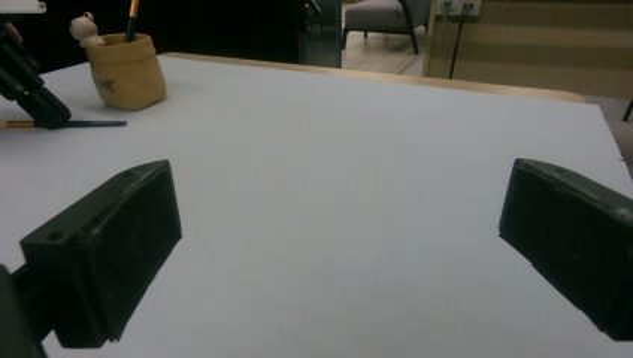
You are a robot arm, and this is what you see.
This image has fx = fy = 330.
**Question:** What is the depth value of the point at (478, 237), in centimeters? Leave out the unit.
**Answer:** 19.4

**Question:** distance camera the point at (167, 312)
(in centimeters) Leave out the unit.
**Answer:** 16.6

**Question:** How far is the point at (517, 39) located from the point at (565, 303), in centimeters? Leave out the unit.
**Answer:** 148.5

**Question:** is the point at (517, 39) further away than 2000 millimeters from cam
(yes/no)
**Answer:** No

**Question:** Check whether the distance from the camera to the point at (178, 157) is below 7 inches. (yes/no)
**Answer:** No

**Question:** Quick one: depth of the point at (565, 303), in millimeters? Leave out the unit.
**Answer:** 155

